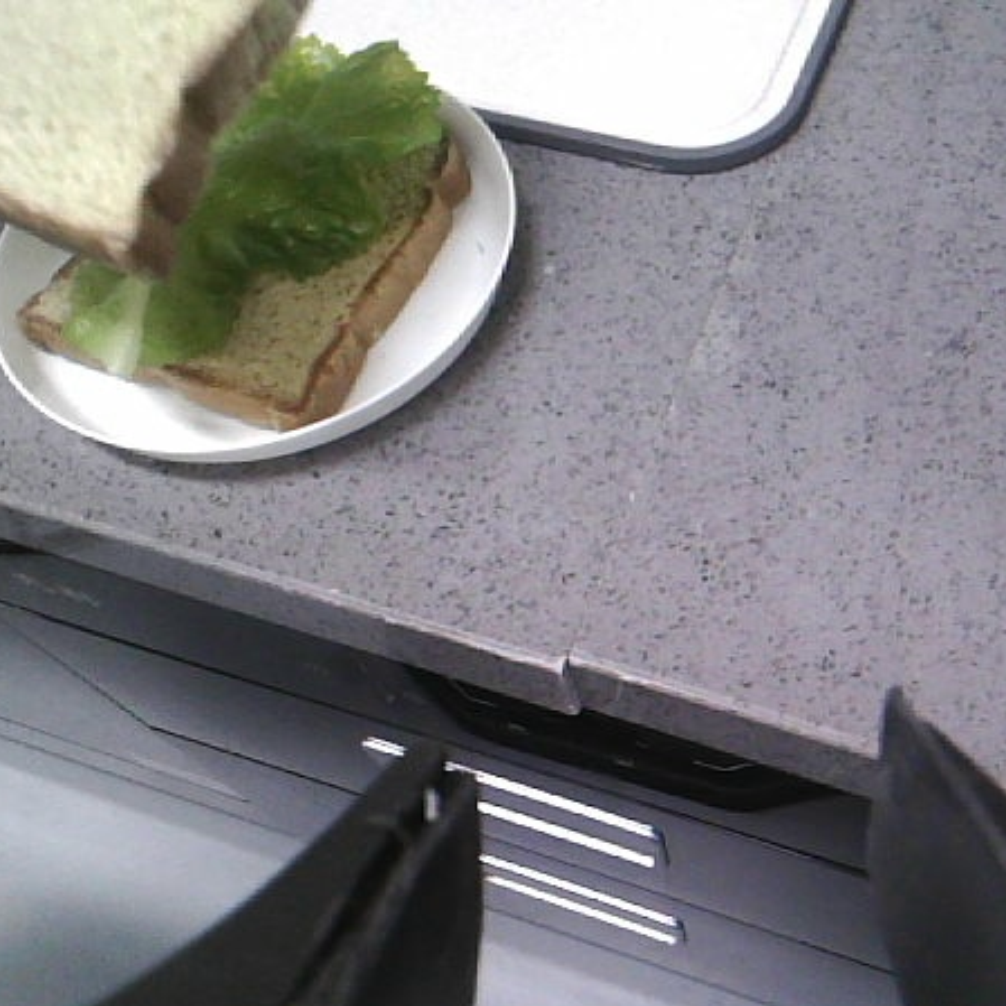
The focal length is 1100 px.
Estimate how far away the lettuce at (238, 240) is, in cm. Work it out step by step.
Real size ≈ 14.8 cm
Endpoints: (114, 371), (408, 63)
Apparent size = sqrt((408 - 114)^2 + (371 - 63)^2) = 426 px
Depth = focal length * real size / apparent size = 1100 * 14.8 / 426 = 38.2 cm
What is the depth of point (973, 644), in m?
0.314
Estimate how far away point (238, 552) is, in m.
0.344
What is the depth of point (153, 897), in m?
1.144
